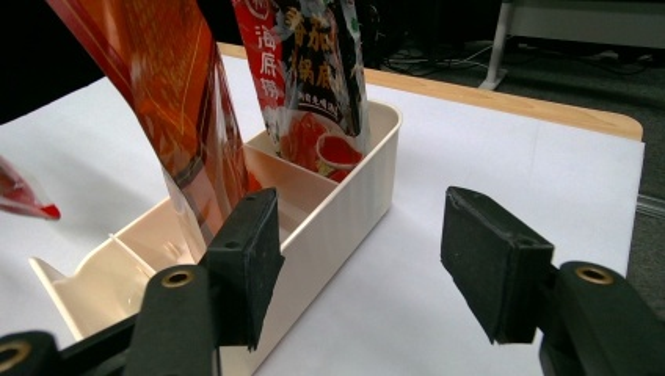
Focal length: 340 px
What's the camera's distance to the bin wall at [345, 212]?
[1] 42 cm
[2] 79 cm
[3] 22 cm
[4] 149 cm
3
What's the camera depth reading for the inner divider at [300, 176]?
[1] 72 cm
[2] 118 cm
[3] 44 cm
[4] 27 cm
4
How far into the scene is point [140, 246], counting from the camera?
[1] 128 cm
[2] 58 cm
[3] 26 cm
3
From this vantage point, how far off is point [483, 187]?
[1] 10 cm
[2] 22 cm
[3] 15 cm
[4] 31 cm
4
Which is farther out, point [646, 328] or point [287, 332]?
[1] point [287, 332]
[2] point [646, 328]
1
